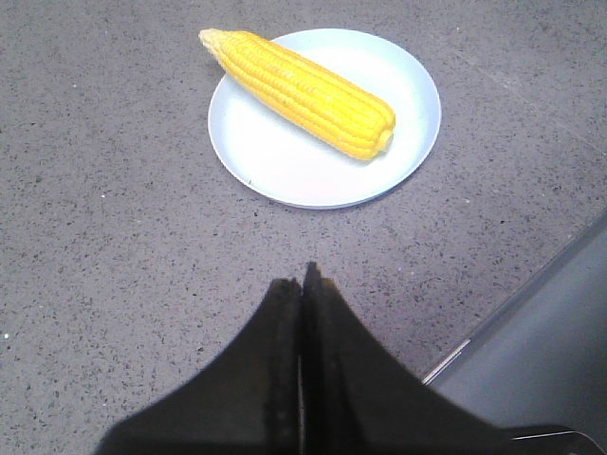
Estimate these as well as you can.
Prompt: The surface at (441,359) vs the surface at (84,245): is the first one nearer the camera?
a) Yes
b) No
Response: a) Yes

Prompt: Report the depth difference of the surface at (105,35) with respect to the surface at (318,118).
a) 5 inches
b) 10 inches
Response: a) 5 inches

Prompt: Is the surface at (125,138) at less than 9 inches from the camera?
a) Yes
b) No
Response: b) No

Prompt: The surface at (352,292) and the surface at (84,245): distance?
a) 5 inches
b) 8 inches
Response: b) 8 inches

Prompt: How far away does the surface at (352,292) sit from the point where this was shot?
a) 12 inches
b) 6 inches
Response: a) 12 inches

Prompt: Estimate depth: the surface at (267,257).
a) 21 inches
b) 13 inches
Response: b) 13 inches

